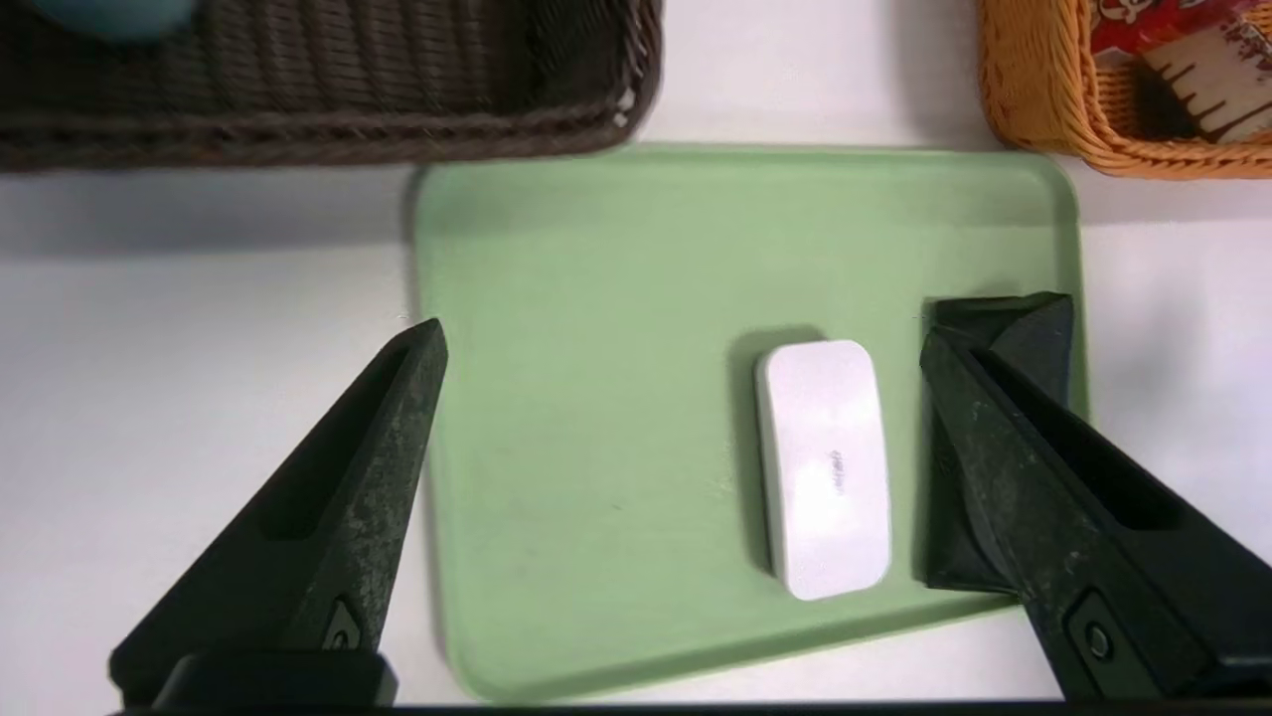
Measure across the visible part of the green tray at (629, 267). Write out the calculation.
Actual size ≈ 27.3 cm
Edge pixels: (742, 150), (771, 657)
Size in pixels = √((771 − 742)² + (657 − 150)²) = 508 px
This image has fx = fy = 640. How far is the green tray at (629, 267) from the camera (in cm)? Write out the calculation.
Distance from the camera = focal length × actual size / size in pixels = 640 × 27.3 / 508 = 34.4 cm
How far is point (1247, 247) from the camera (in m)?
0.438
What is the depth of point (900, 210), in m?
0.371
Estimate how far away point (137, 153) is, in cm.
19.4
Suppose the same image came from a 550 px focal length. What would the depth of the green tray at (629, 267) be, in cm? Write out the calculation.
Distance from the camera = focal length × actual size / size in pixels = 550 × 27.3 / 508 = 29.6 cm
